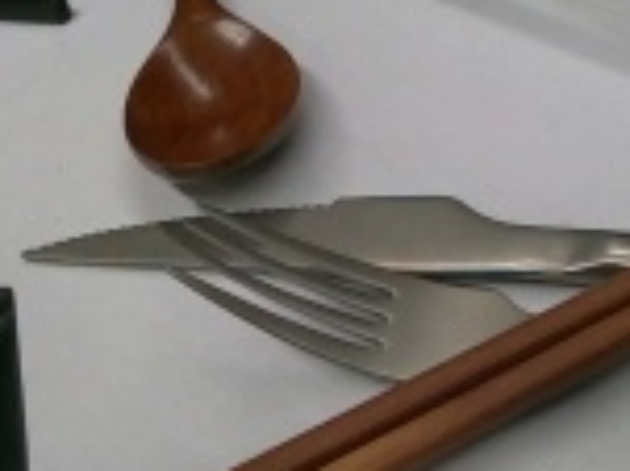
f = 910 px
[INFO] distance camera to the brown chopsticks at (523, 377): 0.14 m
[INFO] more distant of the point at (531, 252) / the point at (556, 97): the point at (556, 97)
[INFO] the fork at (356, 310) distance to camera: 0.17 m
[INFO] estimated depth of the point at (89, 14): 0.27 m
